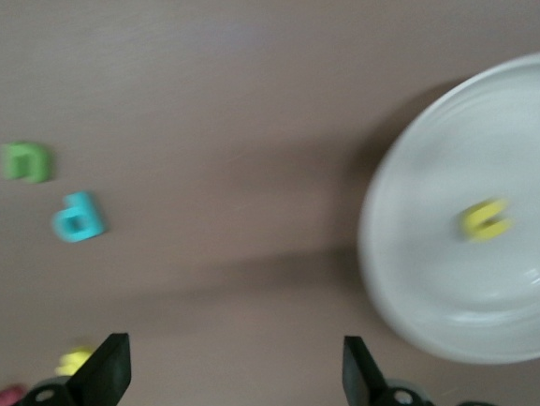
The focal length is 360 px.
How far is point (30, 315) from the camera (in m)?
0.273
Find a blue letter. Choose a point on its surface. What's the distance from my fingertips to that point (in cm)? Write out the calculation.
Where the fingertips would meet: pixel (239, 343), depth ≈ 16.4 cm
Blue letter: pixel (79, 223), depth ≈ 24.7 cm
Ahead = object depth - fingertip depth = 24.7 - 16.4 = 8.3 cm
Right of the fingertips ≈ -11.5 cm
Down from the fingertips ≈ -5.1 cm
Straight-line distance = sqrt(ahead^2 + right^2 + down^2) = sqrt(8.3^2 + (-11.5)^2 + (-5.1)^2) = 15.1 cm
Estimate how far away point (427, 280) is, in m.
0.254
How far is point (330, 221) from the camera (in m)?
0.249
